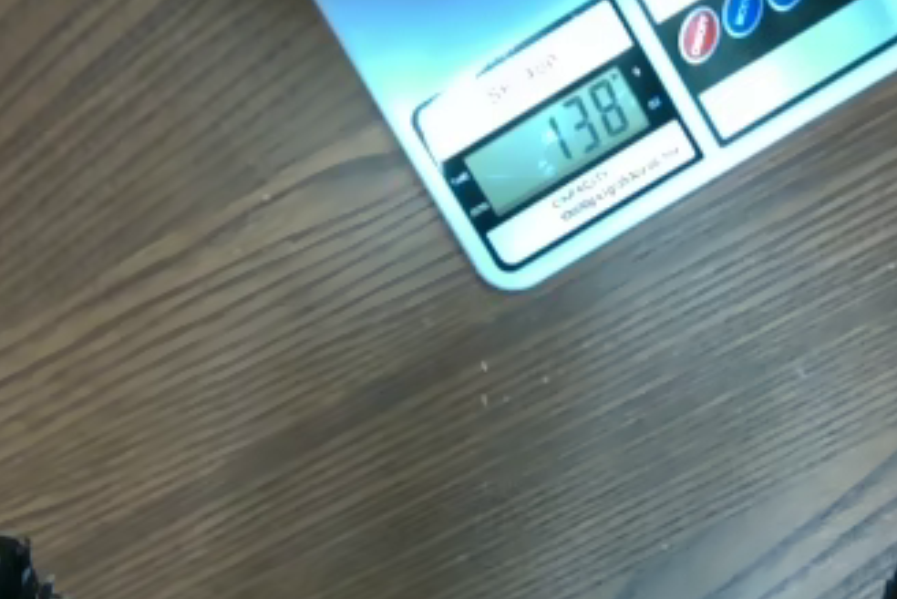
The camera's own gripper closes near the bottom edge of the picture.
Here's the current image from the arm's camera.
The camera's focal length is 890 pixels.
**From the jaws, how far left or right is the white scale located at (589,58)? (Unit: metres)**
0.033 metres right

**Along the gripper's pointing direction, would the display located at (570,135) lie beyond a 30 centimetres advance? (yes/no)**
No

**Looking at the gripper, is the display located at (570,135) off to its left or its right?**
Right

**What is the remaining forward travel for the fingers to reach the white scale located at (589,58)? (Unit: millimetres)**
187 millimetres

